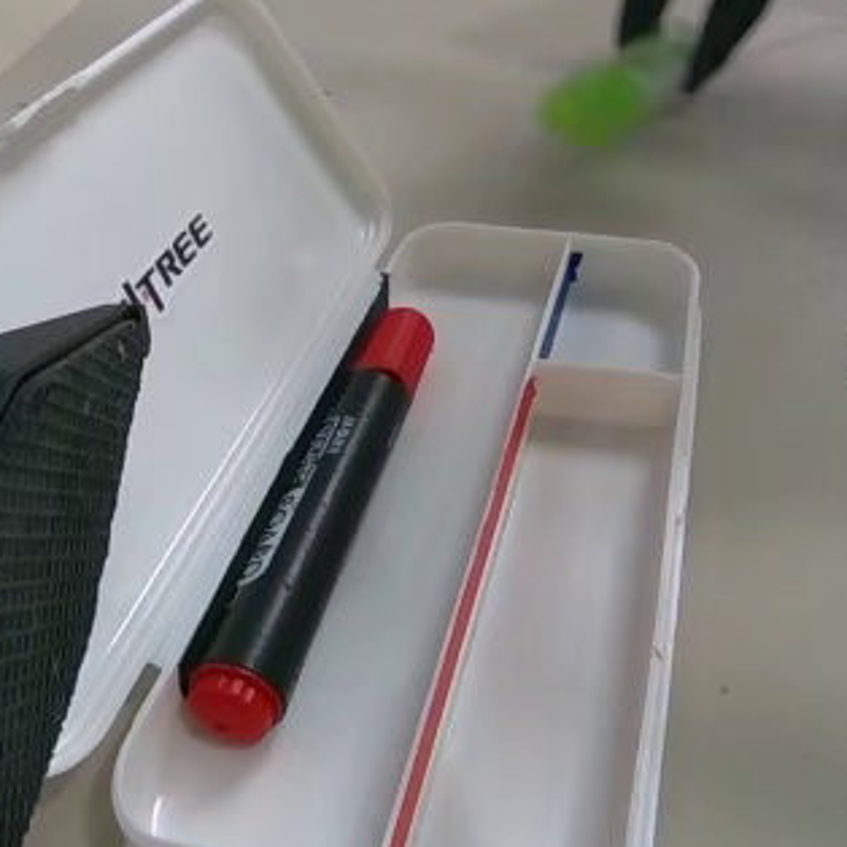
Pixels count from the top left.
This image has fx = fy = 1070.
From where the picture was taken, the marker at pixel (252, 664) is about 189 mm away.
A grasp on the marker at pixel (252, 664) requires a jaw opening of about 16 mm.
